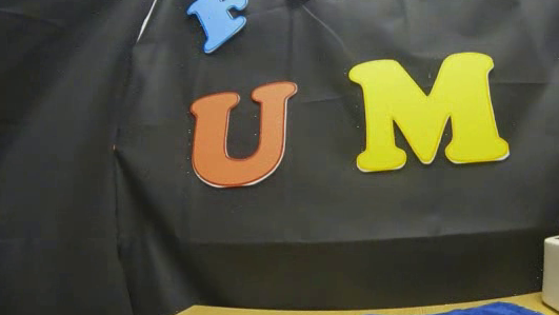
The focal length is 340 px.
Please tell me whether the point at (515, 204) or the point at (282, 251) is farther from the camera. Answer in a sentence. In terms of distance to the camera, between the point at (515, 204) and the point at (282, 251) the larger belongs to the point at (282, 251).
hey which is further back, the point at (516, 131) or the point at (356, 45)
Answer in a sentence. Of the point at (516, 131) and the point at (356, 45), the more remote from the camera is the point at (356, 45).
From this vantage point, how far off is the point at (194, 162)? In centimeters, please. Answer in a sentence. Seen from the camera, the point at (194, 162) lies at a depth of 87.0cm.
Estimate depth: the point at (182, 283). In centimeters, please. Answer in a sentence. The range from the camera to the point at (182, 283) is 82.6cm.
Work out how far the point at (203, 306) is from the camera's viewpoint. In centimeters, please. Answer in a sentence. The photo places the point at (203, 306) at a depth of 78.9cm.
